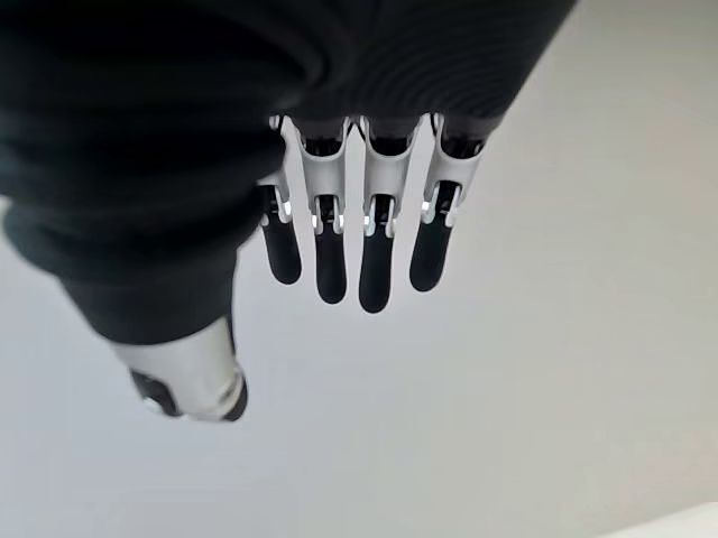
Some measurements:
how far away is the spot at pixel (57, 276) from the spot at pixel (411, 374)
(Unit: meters) Use a full sentence. The distance from the spot at pixel (411, 374) to the spot at pixel (57, 276) is 0.411 m.
how far away is the spot at pixel (230, 177) from the spot at pixel (396, 91)
(Unit: meters) Use a full sentence. The distance from the spot at pixel (396, 91) to the spot at pixel (230, 177) is 0.037 m.
how far away is the spot at pixel (653, 413) from the spot at pixel (522, 395)
(Unit: meters) Use a full sentence. The distance from the spot at pixel (522, 395) to the spot at pixel (653, 413) is 0.163 m.
0.2 m — is the spot at pixel (329, 482) closer than that to the camera? Reply YES or NO. NO
Which one is closer to the lens, the spot at pixel (57, 276) or the spot at pixel (411, 374), in this image? Use a full sentence. When the spot at pixel (57, 276) and the spot at pixel (411, 374) are compared by distance to the camera, the closer is the spot at pixel (57, 276).
In this picture, how far from the camera is the spot at pixel (653, 413) (meters)? Use a full sentence. The image puts the spot at pixel (653, 413) at a depth of 0.433 m.
How far is the spot at pixel (230, 177) from me, looking through this camera (meters)? Use a full sentence. The spot at pixel (230, 177) lies at roughly 0.060 m from the camera.
